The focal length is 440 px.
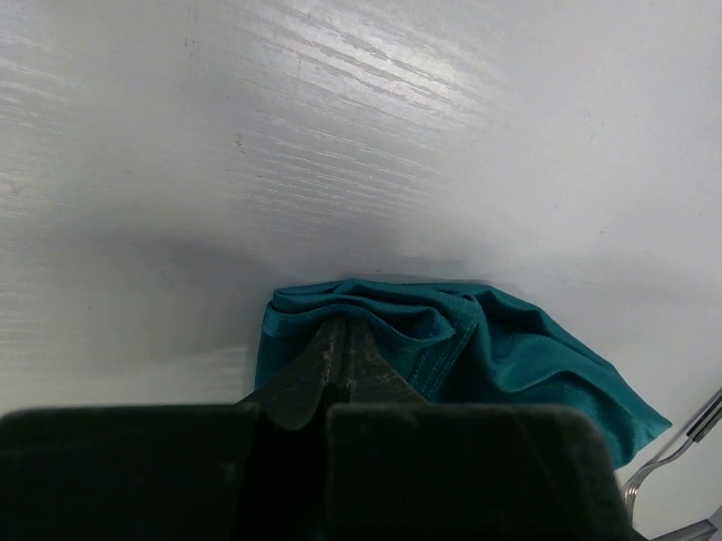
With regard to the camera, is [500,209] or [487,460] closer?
[487,460]

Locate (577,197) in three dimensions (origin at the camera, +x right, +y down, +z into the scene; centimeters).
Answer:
(8.4, -3.1, 17.4)

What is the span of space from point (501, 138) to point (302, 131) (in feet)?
0.222

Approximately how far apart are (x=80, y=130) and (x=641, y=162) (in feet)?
0.643

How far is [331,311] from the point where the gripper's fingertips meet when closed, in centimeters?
1.1

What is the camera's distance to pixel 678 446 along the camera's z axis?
38.5 cm

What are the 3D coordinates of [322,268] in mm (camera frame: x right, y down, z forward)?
(-13, -3, 141)

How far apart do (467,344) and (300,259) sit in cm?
7.0

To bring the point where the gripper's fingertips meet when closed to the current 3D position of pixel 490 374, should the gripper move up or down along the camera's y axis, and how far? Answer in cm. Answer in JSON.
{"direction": "down", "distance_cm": 1.9}

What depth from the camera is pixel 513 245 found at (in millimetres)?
172

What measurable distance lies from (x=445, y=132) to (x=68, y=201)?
10.3 cm

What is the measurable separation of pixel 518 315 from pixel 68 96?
159 millimetres

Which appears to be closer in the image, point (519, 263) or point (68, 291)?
point (68, 291)

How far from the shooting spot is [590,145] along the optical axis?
16.3 cm

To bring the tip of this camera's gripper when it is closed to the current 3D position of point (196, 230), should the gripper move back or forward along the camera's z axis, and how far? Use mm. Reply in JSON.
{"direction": "back", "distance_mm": 31}

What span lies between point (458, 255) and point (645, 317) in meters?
0.153

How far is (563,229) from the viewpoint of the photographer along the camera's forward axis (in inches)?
7.08

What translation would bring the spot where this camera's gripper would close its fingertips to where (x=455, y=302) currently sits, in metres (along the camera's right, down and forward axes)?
(0.038, -0.007, 0.007)

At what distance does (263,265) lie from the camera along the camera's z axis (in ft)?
0.432

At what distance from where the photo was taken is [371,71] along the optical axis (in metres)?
0.116

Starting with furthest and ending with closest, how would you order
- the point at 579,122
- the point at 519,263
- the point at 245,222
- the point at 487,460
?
the point at 519,263 > the point at 579,122 > the point at 245,222 > the point at 487,460

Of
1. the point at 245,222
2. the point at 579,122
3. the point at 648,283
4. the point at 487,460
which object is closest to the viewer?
the point at 487,460

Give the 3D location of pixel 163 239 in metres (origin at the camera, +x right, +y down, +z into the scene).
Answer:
(-0.053, -0.010, 0.116)

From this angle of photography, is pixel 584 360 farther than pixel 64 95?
Yes

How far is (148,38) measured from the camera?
9.3cm

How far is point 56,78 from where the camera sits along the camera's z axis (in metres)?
0.091

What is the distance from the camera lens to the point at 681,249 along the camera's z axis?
0.227m
